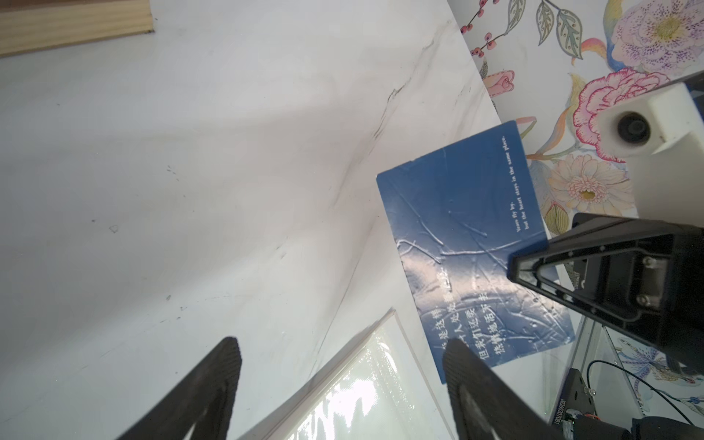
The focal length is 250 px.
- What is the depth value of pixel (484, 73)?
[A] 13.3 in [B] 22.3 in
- B
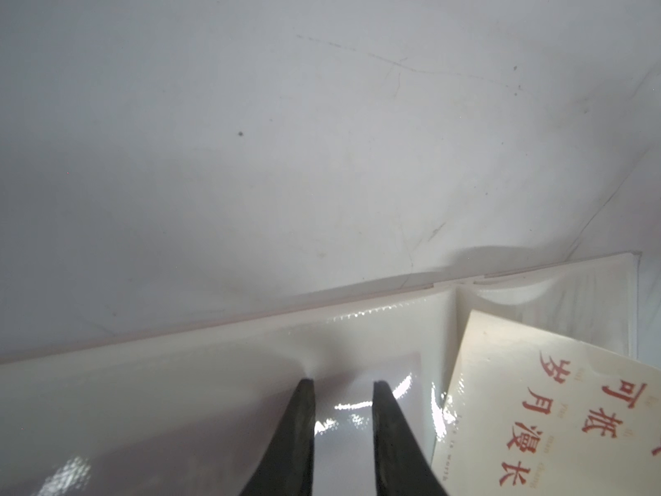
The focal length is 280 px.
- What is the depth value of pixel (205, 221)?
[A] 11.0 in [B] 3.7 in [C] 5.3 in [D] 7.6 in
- B
